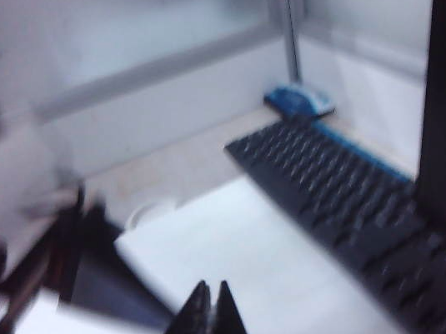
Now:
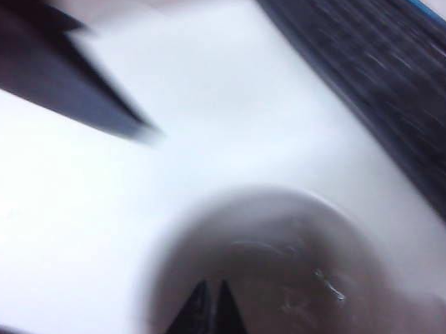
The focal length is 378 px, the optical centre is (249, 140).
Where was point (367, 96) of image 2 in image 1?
[359, 259]
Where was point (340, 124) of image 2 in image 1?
[344, 288]
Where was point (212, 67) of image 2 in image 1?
[227, 248]
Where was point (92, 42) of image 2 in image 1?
[128, 241]
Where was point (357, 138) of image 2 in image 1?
[361, 300]
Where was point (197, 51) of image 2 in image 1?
[214, 235]
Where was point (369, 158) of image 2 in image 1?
[375, 319]
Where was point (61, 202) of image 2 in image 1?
out of view
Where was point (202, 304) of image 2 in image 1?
on the gripper
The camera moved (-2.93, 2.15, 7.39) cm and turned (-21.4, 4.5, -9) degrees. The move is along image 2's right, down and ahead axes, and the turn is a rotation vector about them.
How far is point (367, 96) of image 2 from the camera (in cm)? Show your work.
In image 1: (359, 259)
Lens distortion: small
Corrected for the turn = (359, 259) rotated by (21.4, -4.5, 9) degrees = (315, 126)
Disparity in x = 315 - 367 = -52 px
Pixels from centre = 315 - 249 = 66 px
Depth = (focal length · move right - pixels from centre · move ahead) / disparity = (378 · (-2.93) - 66 · 7.39) / (-52) = (-1107.54 - 487.74) / (-52) = -1595.28 / (-52) = 30.7 cm
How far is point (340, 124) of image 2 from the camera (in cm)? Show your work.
In image 1: (344, 288)
Lens distortion: small
Corrected for the turn = (344, 288) rotated by (21.4, -4.5, 9) degrees = (296, 149)
Disparity in x = 296 - 340 = -44 px
Pixels from centre = 296 - 249 = 47 px
Depth = (focal length · move right - pixels from centre · move ahead) / disparity = (378 · (-2.93) - 47 · 7.39) / (-44) = (-1107.54 - 347.33) / (-44) = -1454.87 / (-44) = 33.1 cm
